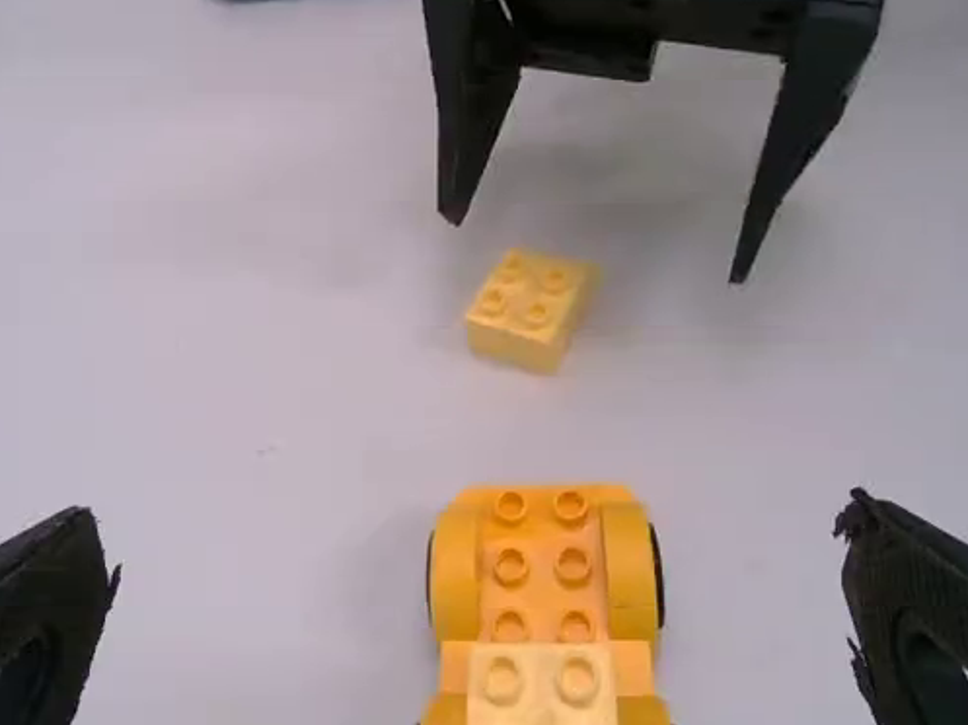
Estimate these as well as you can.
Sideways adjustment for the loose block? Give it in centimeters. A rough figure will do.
right: 2
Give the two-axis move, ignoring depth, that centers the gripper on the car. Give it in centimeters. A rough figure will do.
right: 2; down: 8
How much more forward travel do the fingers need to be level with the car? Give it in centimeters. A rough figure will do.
7
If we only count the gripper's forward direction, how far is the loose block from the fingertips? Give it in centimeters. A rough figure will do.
16
